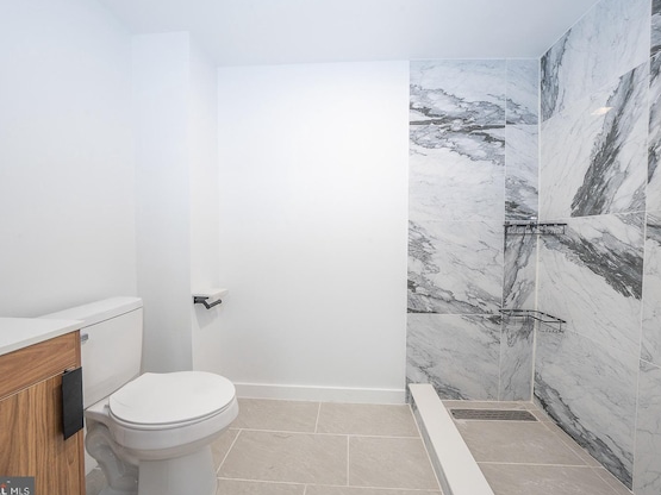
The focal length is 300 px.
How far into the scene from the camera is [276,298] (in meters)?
1.99

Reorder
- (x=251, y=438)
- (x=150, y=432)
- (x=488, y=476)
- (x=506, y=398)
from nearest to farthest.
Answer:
1. (x=150, y=432)
2. (x=488, y=476)
3. (x=251, y=438)
4. (x=506, y=398)

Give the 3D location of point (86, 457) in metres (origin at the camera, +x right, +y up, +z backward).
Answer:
(-1.08, -0.93, -1.33)

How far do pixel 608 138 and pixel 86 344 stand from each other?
245 cm

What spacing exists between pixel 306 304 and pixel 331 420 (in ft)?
2.32

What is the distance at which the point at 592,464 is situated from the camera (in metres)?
1.40

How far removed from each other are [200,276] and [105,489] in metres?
1.00

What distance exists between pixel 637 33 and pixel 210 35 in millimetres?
2061

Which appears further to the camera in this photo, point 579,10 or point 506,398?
point 506,398

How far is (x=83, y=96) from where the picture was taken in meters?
1.40

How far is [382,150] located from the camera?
6.29 ft

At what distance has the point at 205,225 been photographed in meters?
1.84

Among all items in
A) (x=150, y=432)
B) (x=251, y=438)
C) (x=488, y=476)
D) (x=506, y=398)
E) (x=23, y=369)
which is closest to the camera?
(x=23, y=369)

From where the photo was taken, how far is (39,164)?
3.95ft

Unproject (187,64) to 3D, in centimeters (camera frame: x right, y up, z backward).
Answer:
(-79, 101, -167)

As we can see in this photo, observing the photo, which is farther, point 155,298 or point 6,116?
point 155,298

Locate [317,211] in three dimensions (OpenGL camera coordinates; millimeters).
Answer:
(-85, 236, -1955)

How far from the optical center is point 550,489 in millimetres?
1262

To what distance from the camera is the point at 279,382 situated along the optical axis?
6.58 feet

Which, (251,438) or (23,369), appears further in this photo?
(251,438)

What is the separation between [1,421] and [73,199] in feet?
3.20

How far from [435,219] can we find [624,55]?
43.6 inches

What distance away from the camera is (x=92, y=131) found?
1441 mm
